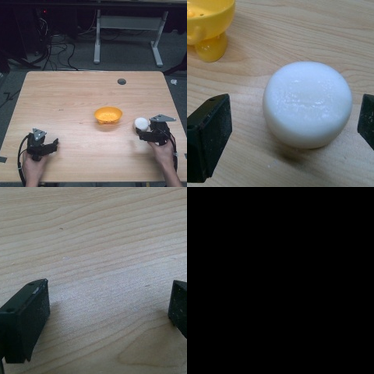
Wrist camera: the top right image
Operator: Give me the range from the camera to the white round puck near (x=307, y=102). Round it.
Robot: ~12cm
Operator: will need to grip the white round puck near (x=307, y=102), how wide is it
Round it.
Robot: ~6cm
